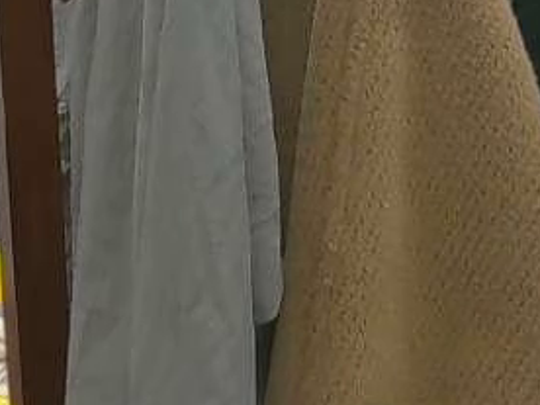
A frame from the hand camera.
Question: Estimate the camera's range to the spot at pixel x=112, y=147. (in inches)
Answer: 14.5

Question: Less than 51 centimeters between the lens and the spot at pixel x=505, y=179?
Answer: yes

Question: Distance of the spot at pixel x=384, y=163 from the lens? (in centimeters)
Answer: 36.0

